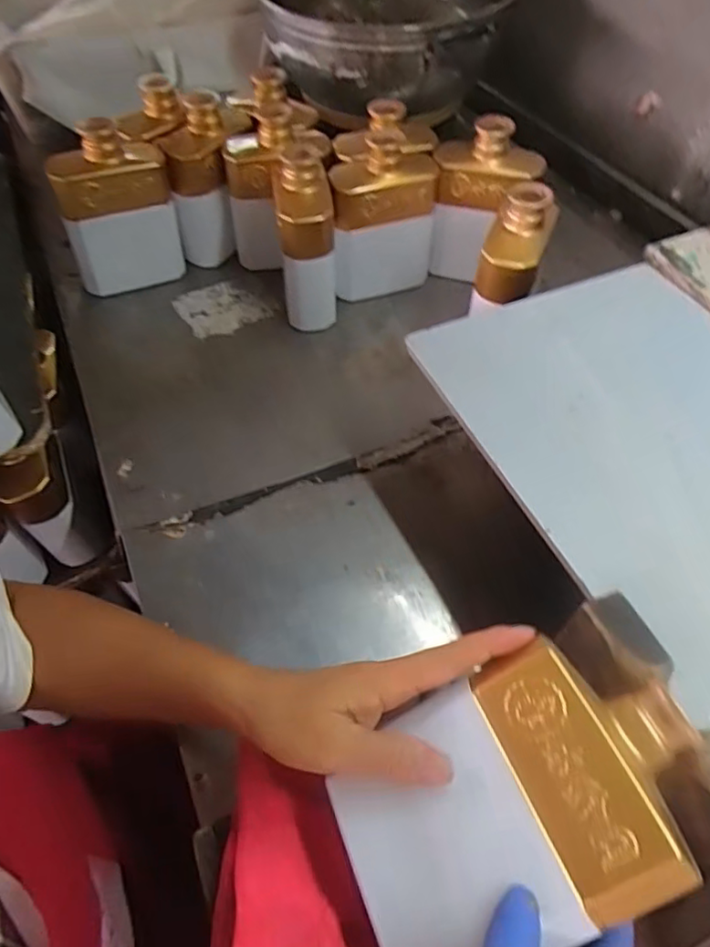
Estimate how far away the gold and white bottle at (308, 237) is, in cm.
63.9
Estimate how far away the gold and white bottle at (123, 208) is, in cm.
68.6
